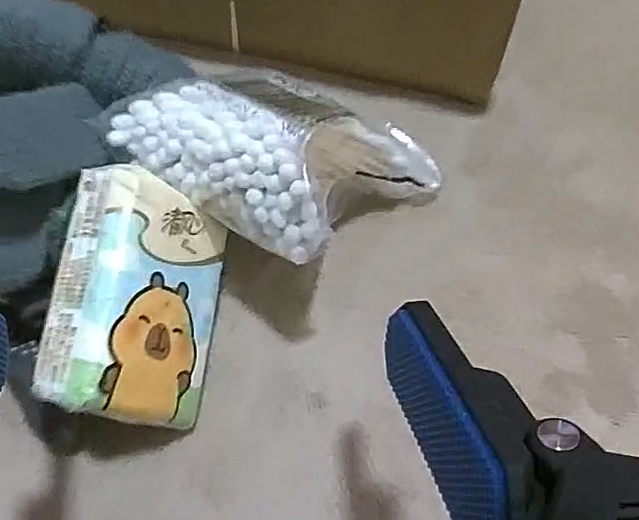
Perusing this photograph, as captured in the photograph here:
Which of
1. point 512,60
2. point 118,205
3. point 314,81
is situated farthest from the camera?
point 512,60

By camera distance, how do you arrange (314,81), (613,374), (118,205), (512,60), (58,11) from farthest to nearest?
(512,60) → (314,81) → (613,374) → (58,11) → (118,205)

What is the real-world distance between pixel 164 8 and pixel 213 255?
0.127m

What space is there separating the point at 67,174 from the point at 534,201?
0.169m

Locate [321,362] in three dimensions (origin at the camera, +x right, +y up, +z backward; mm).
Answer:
(1, -32, -190)

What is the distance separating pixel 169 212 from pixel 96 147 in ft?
0.107

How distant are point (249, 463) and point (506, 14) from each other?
0.175 m

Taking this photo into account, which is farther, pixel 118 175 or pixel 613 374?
pixel 613 374

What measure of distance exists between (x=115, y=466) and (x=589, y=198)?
0.649ft

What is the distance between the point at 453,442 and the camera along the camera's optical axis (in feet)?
0.307

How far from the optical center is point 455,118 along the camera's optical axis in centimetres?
24.7

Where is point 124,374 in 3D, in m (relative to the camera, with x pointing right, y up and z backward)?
(-0.046, -0.029, -0.143)

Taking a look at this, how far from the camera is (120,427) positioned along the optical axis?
0.173 meters

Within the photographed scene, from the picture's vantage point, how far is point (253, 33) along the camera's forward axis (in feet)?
0.789

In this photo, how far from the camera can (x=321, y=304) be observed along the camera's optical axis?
19.9 cm

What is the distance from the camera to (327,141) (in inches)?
7.04

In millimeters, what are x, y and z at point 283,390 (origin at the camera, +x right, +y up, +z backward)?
(-10, -40, -184)

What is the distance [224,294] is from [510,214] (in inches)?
4.30

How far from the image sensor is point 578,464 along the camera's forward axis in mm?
79

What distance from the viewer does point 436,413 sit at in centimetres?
10.0

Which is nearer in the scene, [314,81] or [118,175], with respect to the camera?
[118,175]

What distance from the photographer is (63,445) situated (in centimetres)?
16.8
